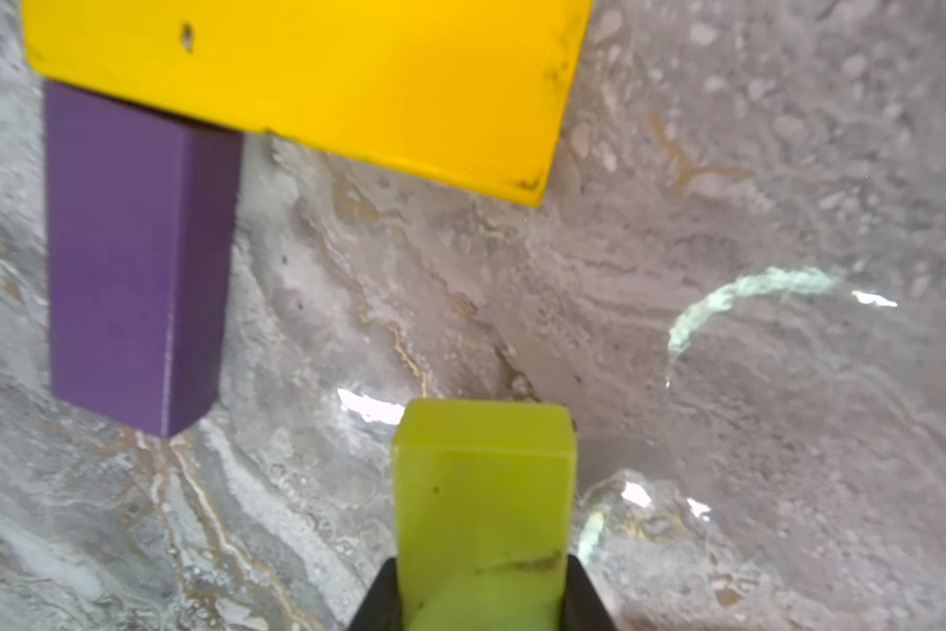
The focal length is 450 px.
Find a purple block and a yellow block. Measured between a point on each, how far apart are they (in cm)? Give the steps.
Purple block: pixel (134, 258), depth: about 8.4 cm
Yellow block: pixel (303, 47), depth: about 7.0 cm
Difference in the image plane: about 4.7 cm
Depth difference = 8.4 - 7.0 = 1.4 cm
Straight-line distance = sqrt(difference in the image plane^2 + depth difference^2) = sqrt(4.7^2 + 1.4^2) = 4.9 cm
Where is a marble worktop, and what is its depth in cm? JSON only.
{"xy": [772, 418], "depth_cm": 9.1}
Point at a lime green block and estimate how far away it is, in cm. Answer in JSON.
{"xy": [482, 481], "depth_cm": 7.3}
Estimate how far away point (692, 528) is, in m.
0.101
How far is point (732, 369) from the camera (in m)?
0.090
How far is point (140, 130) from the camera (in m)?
0.077
